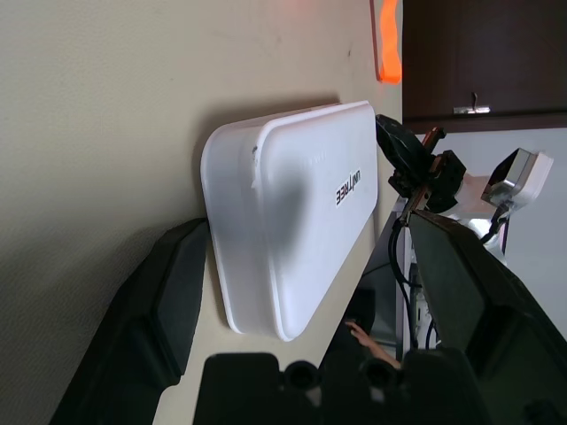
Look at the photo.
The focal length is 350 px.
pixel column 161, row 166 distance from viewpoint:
11.0 cm
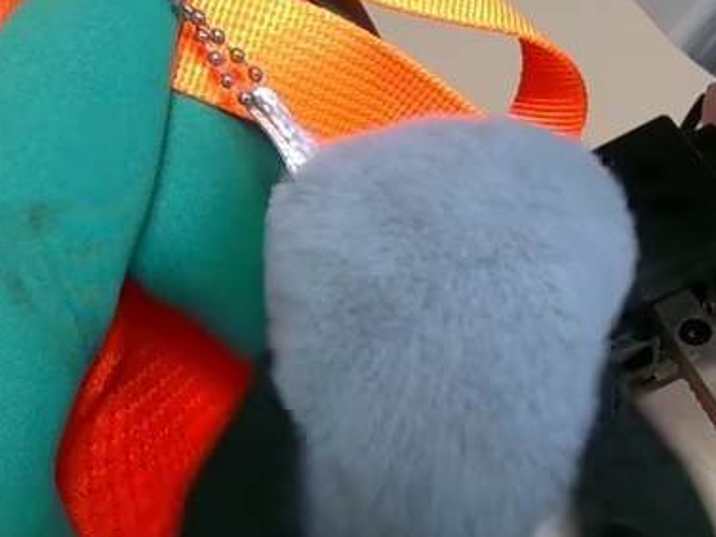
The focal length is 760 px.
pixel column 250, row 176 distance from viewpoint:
11.5 cm
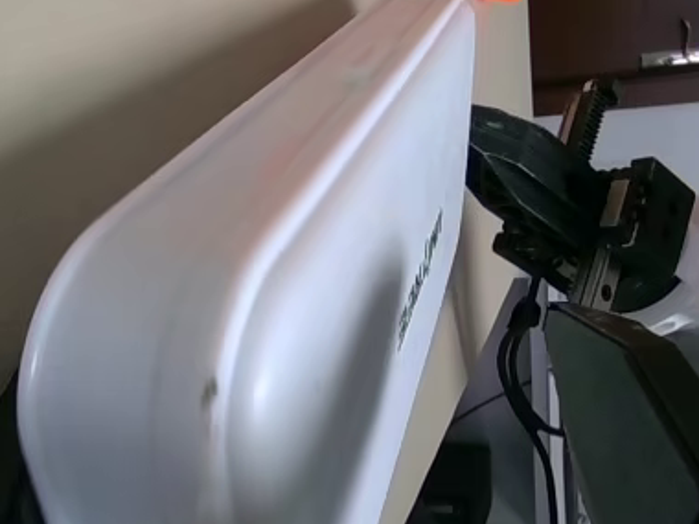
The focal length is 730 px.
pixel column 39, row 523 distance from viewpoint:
7.6 cm
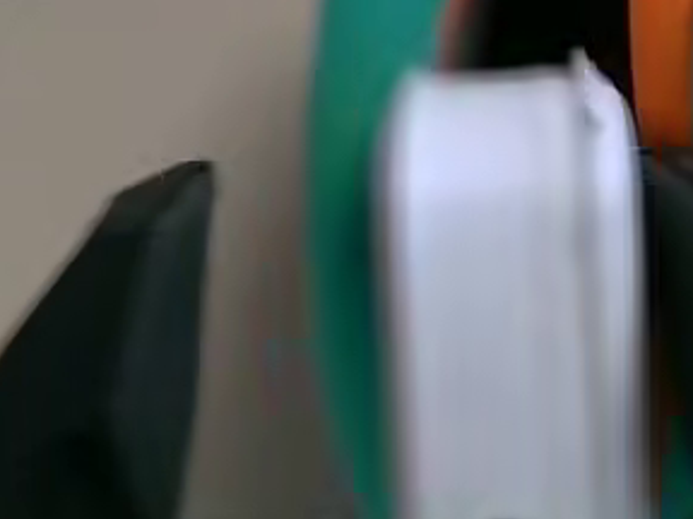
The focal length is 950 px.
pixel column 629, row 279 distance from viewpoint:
10.7 cm
